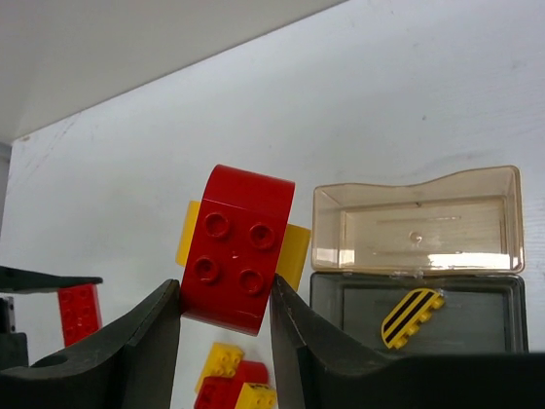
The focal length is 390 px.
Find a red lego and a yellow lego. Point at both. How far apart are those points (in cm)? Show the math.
Red lego: pixel (80, 316), depth ≈ 34.4 cm
Yellow lego: pixel (414, 311), depth ≈ 32.7 cm
Gap in the image plane ≈ 29.3 cm
Depth gap = 34.4 − 32.7 = 1.7 cm
Total distance = √(gap in the image plane² + depth gap²) = √(29.3² + 1.7²) = 29.3 cm
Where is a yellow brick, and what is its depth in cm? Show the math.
Location: (223, 360)
Edges: (204, 364), (232, 376)
Size in pixels = √((232 − 204)² + (376 − 364)²) = 30 px
Real size ≈ 3.4 cm
Distance = focal length × real size / size in pixels = 390 × 3.4 / 30 = 44.2 cm
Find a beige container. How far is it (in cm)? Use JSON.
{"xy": [456, 223], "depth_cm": 34.9}
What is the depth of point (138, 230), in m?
0.580
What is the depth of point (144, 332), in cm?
9.2
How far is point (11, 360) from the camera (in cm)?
33.2
